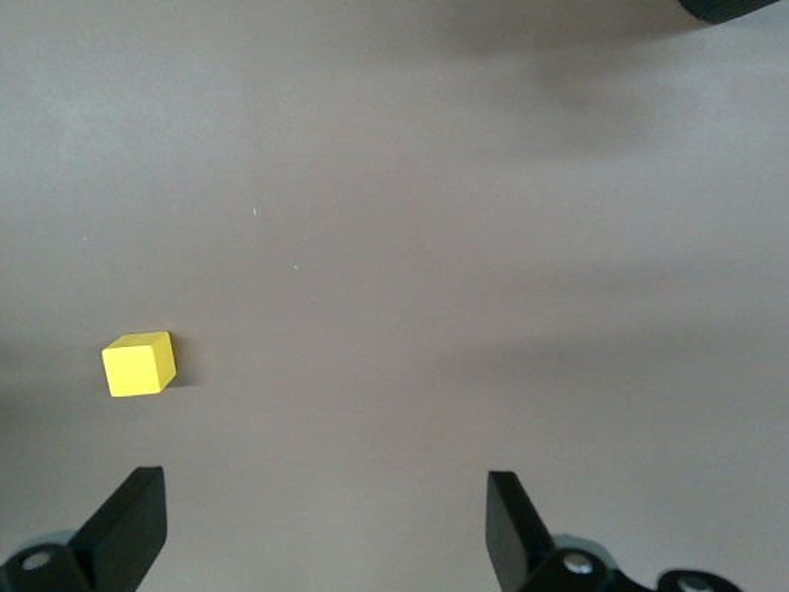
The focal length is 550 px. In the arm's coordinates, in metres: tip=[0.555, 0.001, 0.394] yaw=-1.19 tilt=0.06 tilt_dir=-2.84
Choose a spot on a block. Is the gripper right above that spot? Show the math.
Block: at (139, 361)
Spot straight below the gripper: (354, 274)
Error right in the image ~ -0.204 m
Error up in the image ~ -0.073 m
Image right, in the arm's axes = (cos(yaw), sin(yaw)) = (cos(-1.19), sin(-1.19)) = (0.372, -0.928)
Image up, in the arm's axes = (-sin(yaw), cos(yaw)) = (0.928, 0.372)
Move = error right * image right + error up * image up = -0.204 * (0.372, -0.928) + (-0.073) * (0.928, 0.372) = (-0.144, 0.162) m
Goal = tip + move = (0.555, 0.001) + (-0.144, 0.162) = (0.411, 0.163) m
Length of the move = sqrt((-0.144)**2 + 0.162**2) = 0.217 m
Lined up (within 0.02 m)? 0.217 >= 0.02, so no
